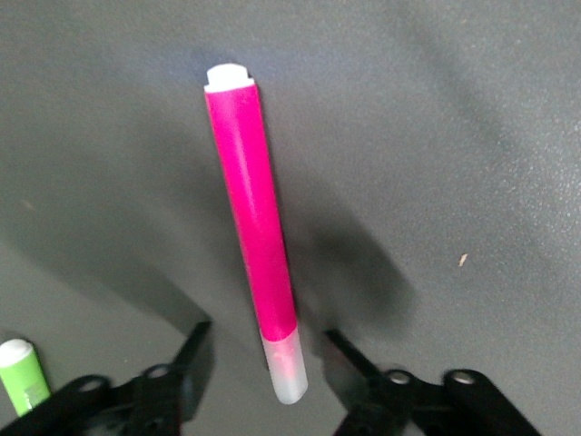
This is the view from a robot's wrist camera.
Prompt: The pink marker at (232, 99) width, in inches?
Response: 0.6

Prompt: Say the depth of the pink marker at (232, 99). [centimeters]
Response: 9.9

